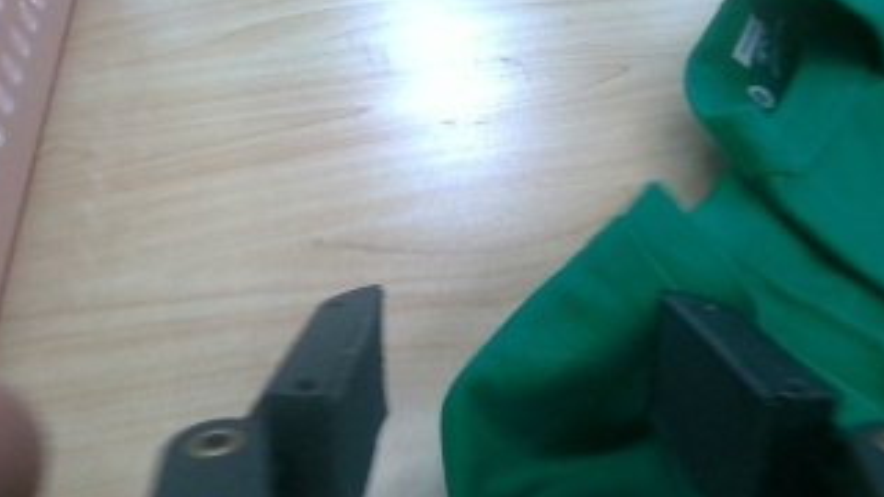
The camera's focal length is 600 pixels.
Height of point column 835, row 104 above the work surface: 0.6 in
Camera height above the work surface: 5.3 in
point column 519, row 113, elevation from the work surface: 0.0 in
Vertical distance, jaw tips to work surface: 1.4 in
